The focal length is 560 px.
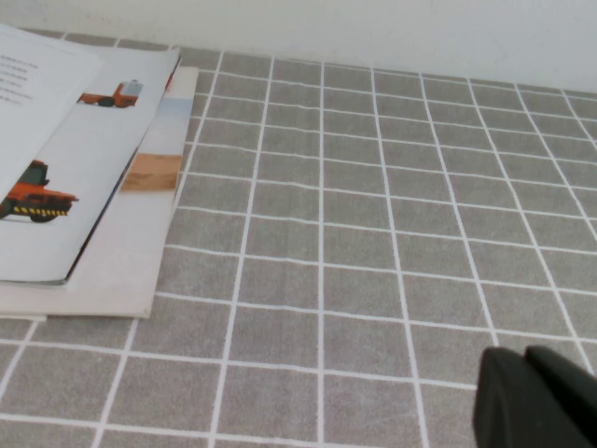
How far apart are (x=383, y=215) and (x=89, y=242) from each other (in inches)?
7.37

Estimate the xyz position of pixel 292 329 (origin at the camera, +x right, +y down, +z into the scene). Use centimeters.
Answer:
(-0.2, 4.9, 29.6)

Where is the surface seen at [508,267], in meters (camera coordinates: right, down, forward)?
(0.133, 0.019, 0.357)

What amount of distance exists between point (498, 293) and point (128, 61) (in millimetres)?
360

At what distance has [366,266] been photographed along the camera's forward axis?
340 millimetres

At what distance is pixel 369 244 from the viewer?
35.7cm

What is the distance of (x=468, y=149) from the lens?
463mm

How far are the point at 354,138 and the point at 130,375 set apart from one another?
268 millimetres

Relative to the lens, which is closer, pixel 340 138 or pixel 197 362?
pixel 197 362

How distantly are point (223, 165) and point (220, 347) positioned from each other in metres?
0.160

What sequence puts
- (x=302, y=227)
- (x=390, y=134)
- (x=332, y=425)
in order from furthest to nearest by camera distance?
(x=390, y=134)
(x=302, y=227)
(x=332, y=425)

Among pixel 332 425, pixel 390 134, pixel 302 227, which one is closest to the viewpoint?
pixel 332 425

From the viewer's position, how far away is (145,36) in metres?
0.533

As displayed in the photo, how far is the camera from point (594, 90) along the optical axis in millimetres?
578

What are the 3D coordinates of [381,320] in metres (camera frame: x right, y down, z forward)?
(0.047, 0.046, 0.309)

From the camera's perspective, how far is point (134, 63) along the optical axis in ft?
1.613

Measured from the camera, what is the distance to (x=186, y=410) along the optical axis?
9.95 inches

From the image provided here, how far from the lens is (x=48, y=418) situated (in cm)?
24.1

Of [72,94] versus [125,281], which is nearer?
[125,281]

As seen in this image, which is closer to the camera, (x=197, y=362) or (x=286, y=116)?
(x=197, y=362)

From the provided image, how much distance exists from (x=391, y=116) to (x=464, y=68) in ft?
0.398

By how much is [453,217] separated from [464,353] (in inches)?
4.71

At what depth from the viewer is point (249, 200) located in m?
0.375
